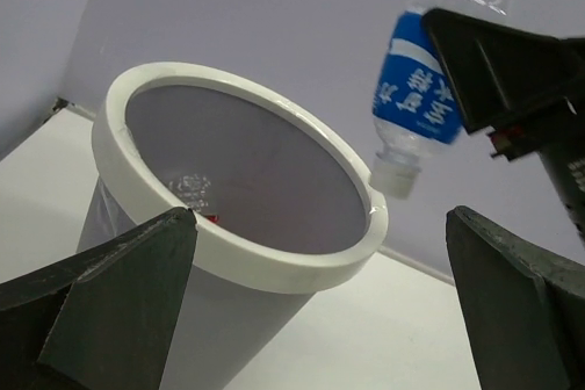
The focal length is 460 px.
**Question:** What left-right shift would put the TCP in line with the bin at (x=197, y=136)?
A: left by 13.8 centimetres
B: right by 13.8 centimetres
**Answer:** A

**Question:** Distance the end effector must still advance to draw level with the bin at (x=197, y=136)?
A: 77.9 centimetres
B: 141.8 centimetres
C: 23.5 centimetres
D: 42.8 centimetres
**Answer:** C

